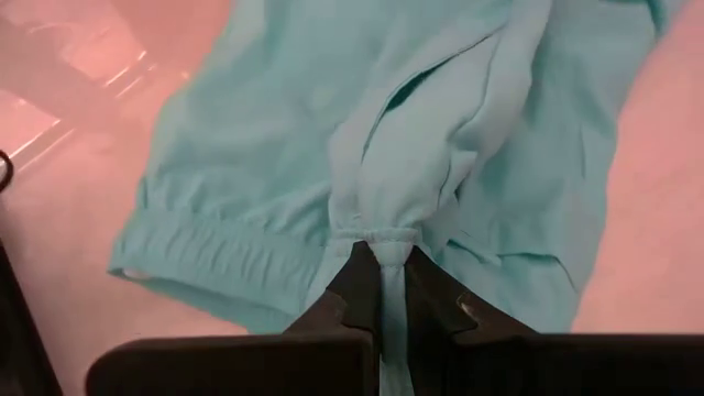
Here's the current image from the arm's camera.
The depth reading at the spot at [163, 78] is 324 mm.
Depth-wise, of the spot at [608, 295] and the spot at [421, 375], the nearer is the spot at [421, 375].
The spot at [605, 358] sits 35 mm from the camera.
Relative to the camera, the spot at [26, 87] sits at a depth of 342 mm.
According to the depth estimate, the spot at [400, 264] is 92 mm from the camera.
